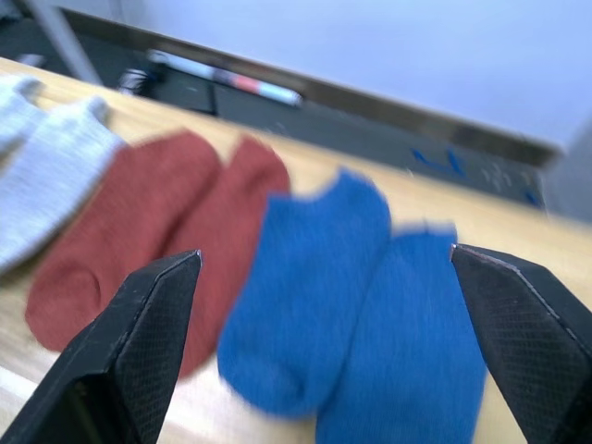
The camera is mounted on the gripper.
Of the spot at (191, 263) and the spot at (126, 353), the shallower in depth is the spot at (126, 353).
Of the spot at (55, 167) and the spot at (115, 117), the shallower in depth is the spot at (55, 167).
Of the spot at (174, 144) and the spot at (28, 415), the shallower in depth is the spot at (28, 415).
